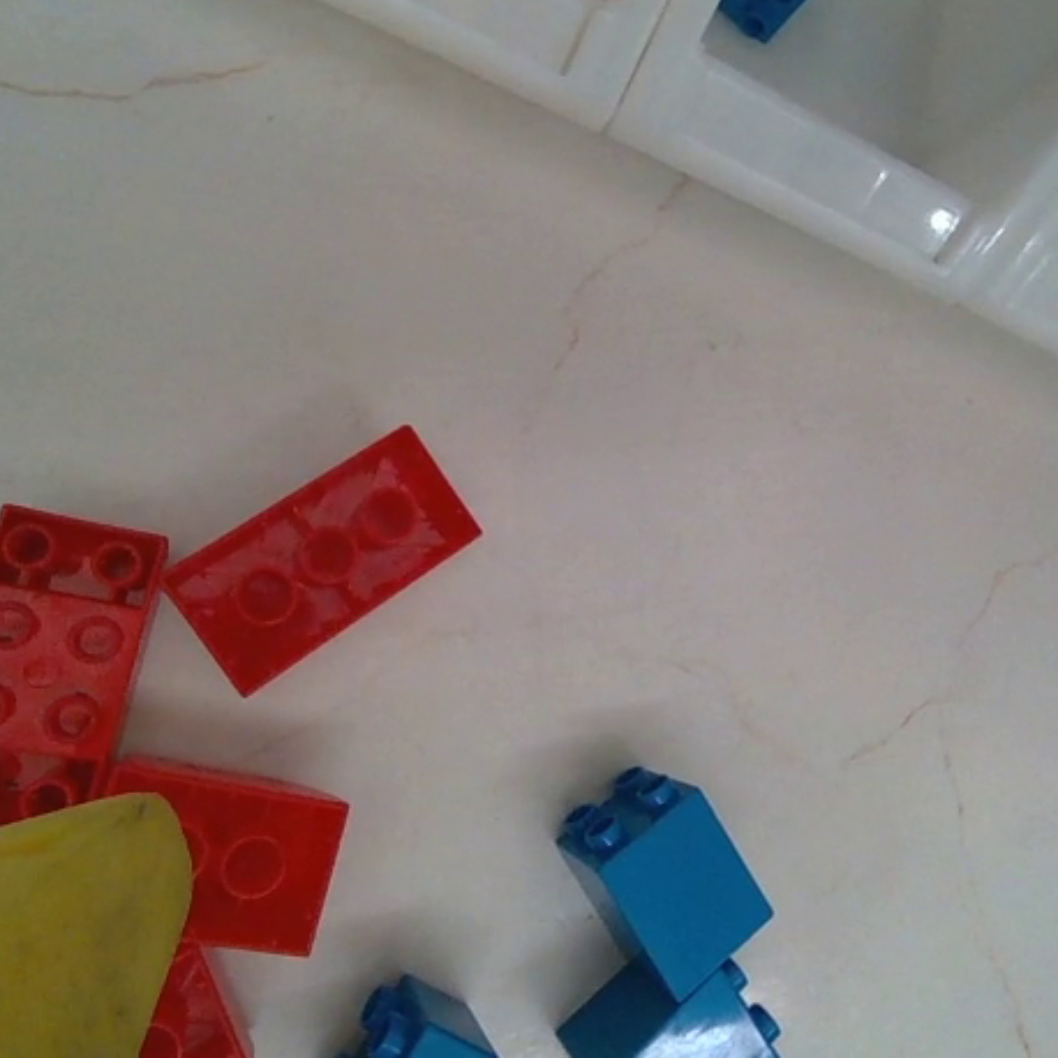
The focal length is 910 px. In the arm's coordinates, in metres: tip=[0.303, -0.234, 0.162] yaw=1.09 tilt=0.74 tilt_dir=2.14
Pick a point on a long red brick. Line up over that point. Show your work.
Long red brick: pixel (319, 557)
Going straight down, the gripper lands at: (395, 742)
Offset right in the image: about -0.022 m
Offset up in the image: about 0.042 m
Image right, in the arm's axes = (cos(yaw), sin(yaw)) = (cos(1.09), sin(1.09)) = (0.462, 0.887)
Image up, in the arm's axes = (-sin(yaw), cos(yaw)) = (-0.887, 0.462)
Move = offset right * image right + offset up * image up = -0.022 * (0.462, 0.887) + 0.042 * (-0.887, 0.462) = (-0.047, 0.000) m
Goal = tip + move = (0.303, -0.234) + (-0.047, 0.000) = (0.256, -0.234) m
Distance to move = sqrt((-0.047)^2 + 0.000^2) = 0.047 m
Lined up before the move (within 0.02 m)? 0.047 >= 0.02, so no
